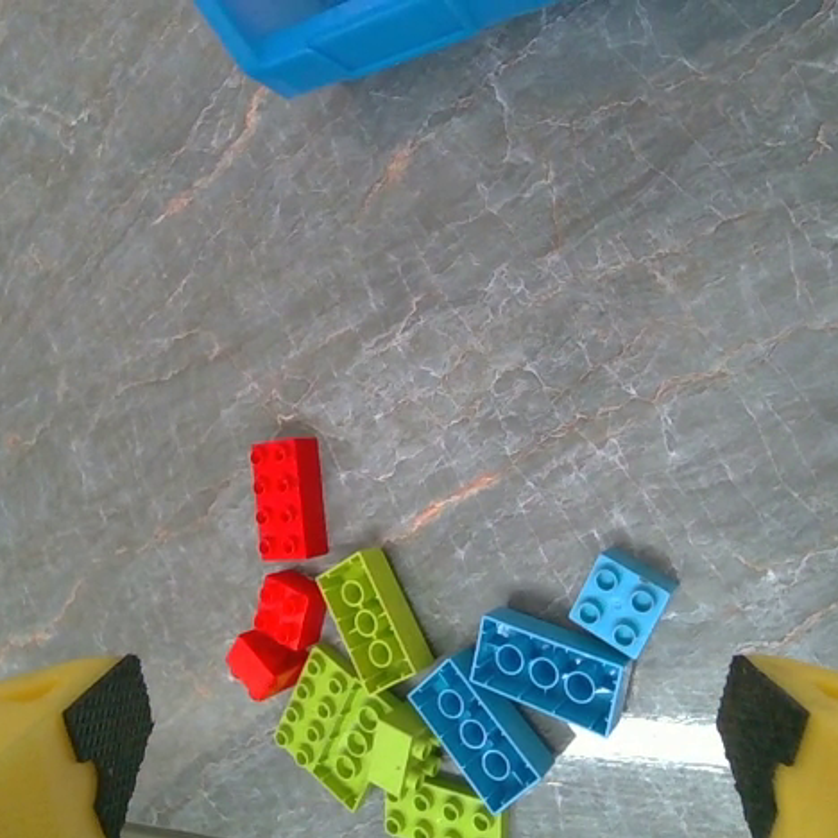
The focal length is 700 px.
Should the operator aim the camera further right or left to frame the light blue lego near (624,598) in the middle? Return JSON.
Answer:
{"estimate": "right"}
If the image is revealed gradually from the bottom up, which of the blue brick near (504,760) or the light blue lego near (624,598) appears last? Return JSON.
Answer:
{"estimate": "the light blue lego"}
Would the light blue lego near (624,598) get closer to the centre if the camera's view shifted right? Return JSON.
Answer:
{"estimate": "yes"}
